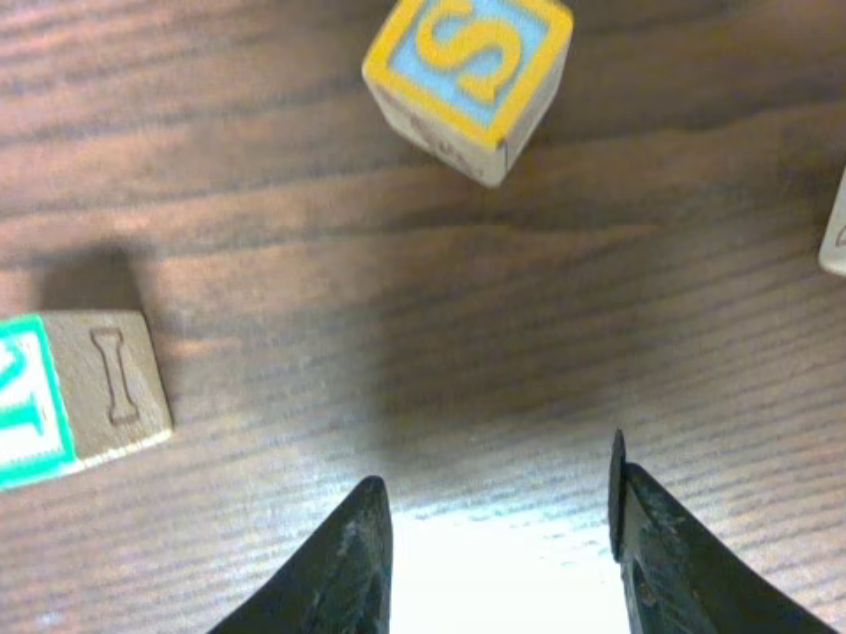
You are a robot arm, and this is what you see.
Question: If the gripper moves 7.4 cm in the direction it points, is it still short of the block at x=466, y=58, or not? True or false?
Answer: False

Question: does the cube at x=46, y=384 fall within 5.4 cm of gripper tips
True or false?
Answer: False

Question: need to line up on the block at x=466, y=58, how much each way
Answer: Jog 0.4 cm to the left and 7.0 cm up.

